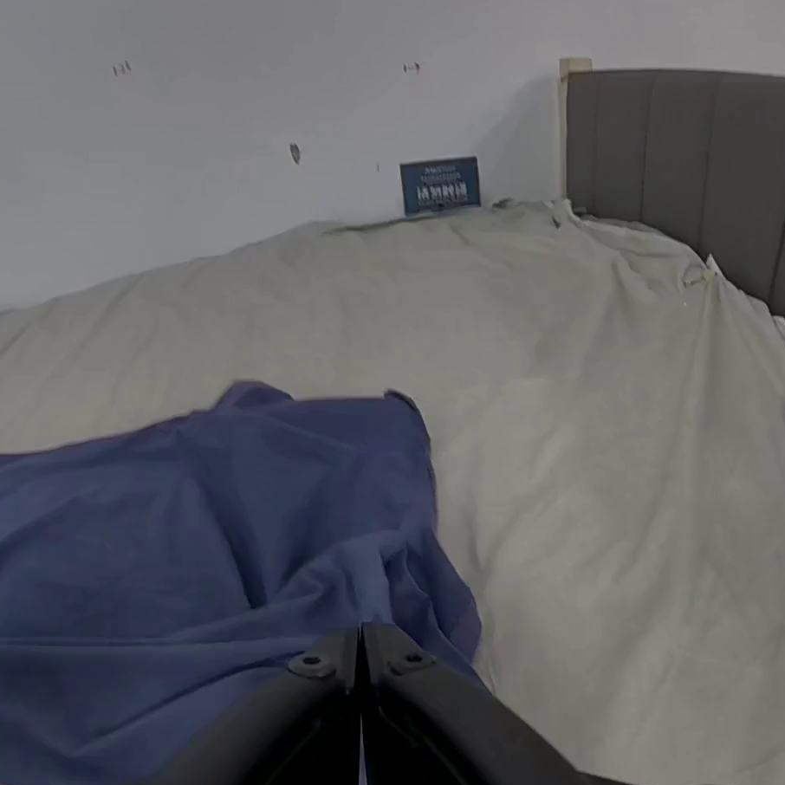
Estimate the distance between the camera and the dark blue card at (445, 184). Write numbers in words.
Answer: One hundred three centimetres.
